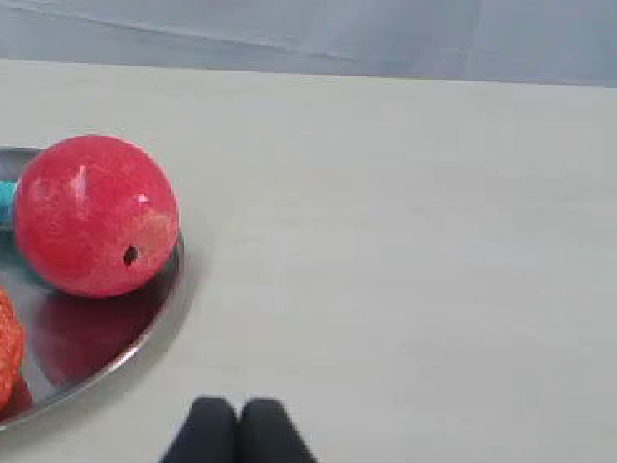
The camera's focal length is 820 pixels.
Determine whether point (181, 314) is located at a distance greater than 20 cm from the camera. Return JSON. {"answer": true}
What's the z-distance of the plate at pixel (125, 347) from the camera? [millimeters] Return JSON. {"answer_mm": 384}
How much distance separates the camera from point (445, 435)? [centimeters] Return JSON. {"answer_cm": 35.7}
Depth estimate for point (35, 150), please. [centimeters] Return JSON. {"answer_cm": 52.1}
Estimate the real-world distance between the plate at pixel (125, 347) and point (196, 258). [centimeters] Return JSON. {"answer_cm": 8.6}
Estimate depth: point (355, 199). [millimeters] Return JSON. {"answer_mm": 516}
